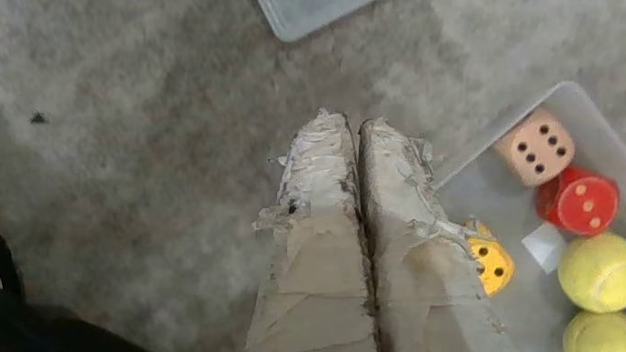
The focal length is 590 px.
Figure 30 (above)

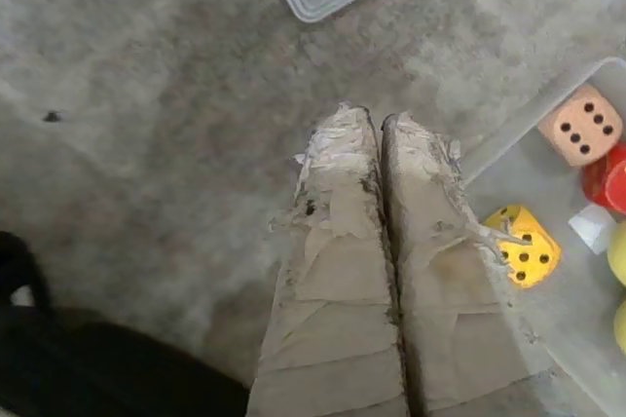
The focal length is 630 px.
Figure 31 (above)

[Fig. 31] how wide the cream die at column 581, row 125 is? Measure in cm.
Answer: Approximately 4.8 centimeters.
